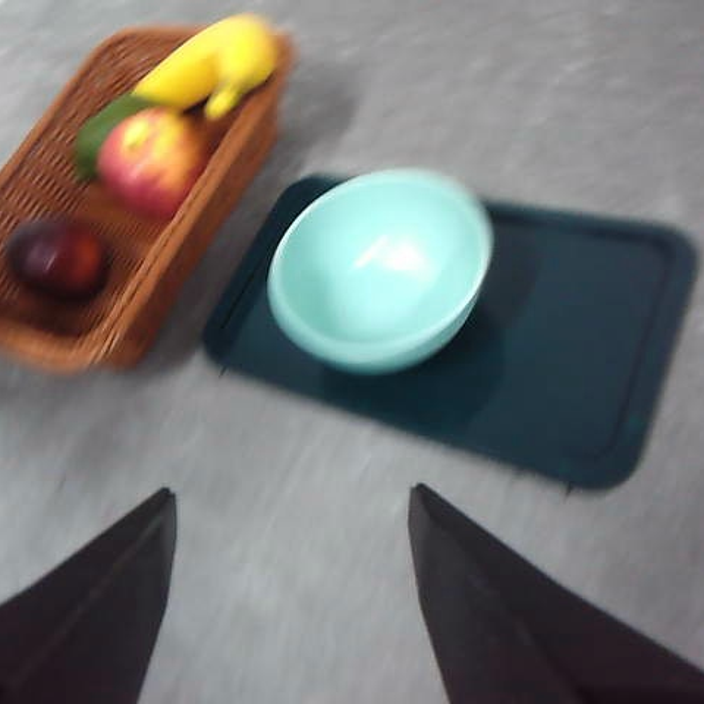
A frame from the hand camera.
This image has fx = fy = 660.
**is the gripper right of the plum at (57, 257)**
yes

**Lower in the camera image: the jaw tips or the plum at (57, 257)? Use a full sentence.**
The jaw tips are lower in the camera image.

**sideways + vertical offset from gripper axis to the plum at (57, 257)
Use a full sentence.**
The in-plane displacement from the gripper axis to the plum at (57, 257) amounts to 6.3 in to the left and 1.3 in down.

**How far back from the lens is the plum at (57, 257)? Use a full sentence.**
From where the picture was taken, the plum at (57, 257) is about 18.0 in away.

